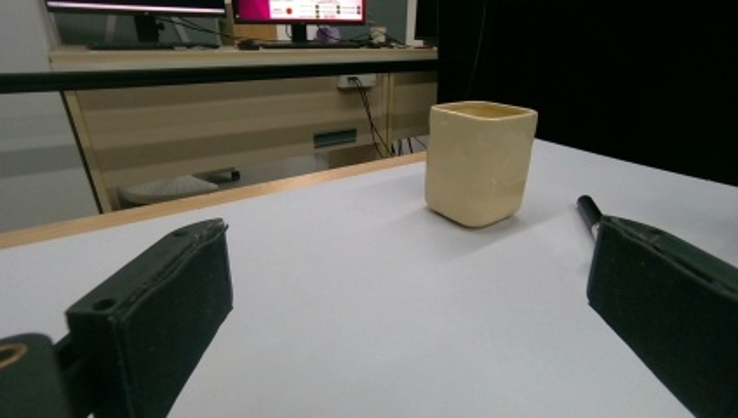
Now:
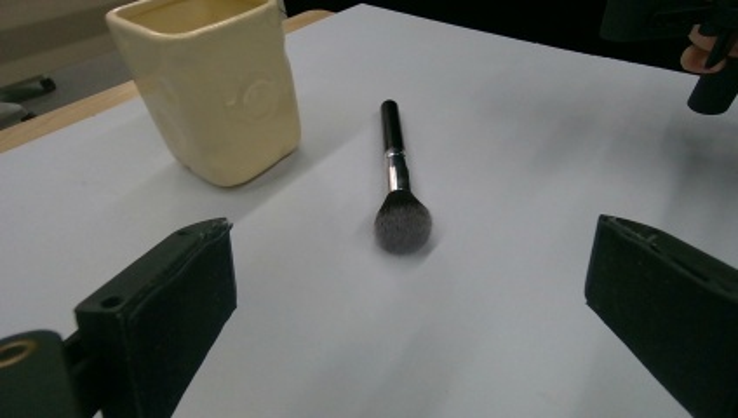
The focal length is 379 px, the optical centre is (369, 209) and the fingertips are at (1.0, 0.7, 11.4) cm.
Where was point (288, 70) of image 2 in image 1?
[529, 158]
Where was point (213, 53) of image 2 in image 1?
[504, 133]
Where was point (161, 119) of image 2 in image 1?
[438, 173]
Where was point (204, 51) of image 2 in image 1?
[501, 131]
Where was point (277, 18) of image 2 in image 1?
[534, 124]
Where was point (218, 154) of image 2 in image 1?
[476, 199]
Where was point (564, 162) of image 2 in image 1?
out of view
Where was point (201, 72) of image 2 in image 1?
[493, 142]
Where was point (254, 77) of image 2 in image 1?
[515, 154]
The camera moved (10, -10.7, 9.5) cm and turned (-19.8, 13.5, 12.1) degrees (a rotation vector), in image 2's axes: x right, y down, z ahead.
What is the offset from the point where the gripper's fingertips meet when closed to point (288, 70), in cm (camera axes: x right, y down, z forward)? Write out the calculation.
In image 1: (529, 158)
Lens distortion: small
With the camera's turn undone = (529, 158) rotated by (19.8, -13.5, -12.1) degrees = (416, -5)
Disparity in x = 416 - 288 = 128 px
Pixels from centre = 416 - 369 = 47 px
Depth = (focal length * move right - pixels from centre * move ahead) / disparity = (379 * 10 - 47 * 9.5) / 128 = (3790 - 446.5) / 128 = 3343.5 / 128 = 26.1 cm
Right of the camera = (x - centre x) * depth / focal length = (288 - 369) * 26.1 / 379 = -5.6 cm
Down from the camera = (y - centre y) * depth / focal length = (70 - 209) * 26.1 / 379 = -9.6 cm
From the fingertips = (right, down, depth) - fingertips = (-5.6, -9.6, 26.1) - (1.0, 0.7, 11.4) = (-6.6, -10.3, 14.7) cm
Between the fingers? no
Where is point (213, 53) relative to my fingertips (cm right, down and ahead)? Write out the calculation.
In image 1: (504, 133)
Lens distortion: small
With the camera's turn undone = (504, 133) rotated by (19.8, -13.5, -12.1) degrees = (387, -32)
Disparity in x = 387 - 213 = 174 px
Pixels from centre = 387 - 369 = 18 px
Depth = (focal length * move right - pixels from centre * move ahead) / disparity = (379 * 10 - 18 * 9.5) / 174 = (3790 - 171) / 174 = 3619 / 174 = 20.8 cm
Right of the camera = (x - centre x) * depth / focal length = (213 - 369) * 20.8 / 379 = -8.6 cm
Down from the camera = (y - centre y) * depth / focal length = (53 - 209) * 20.8 / 379 = -8.6 cm
From the fingertips = (right, down, depth) - fingertips = (-8.6, -8.6, 20.8) - (1.0, 0.7, 11.4) = (-9.6, -9.3, 9.4) cm
Between the fingers? no
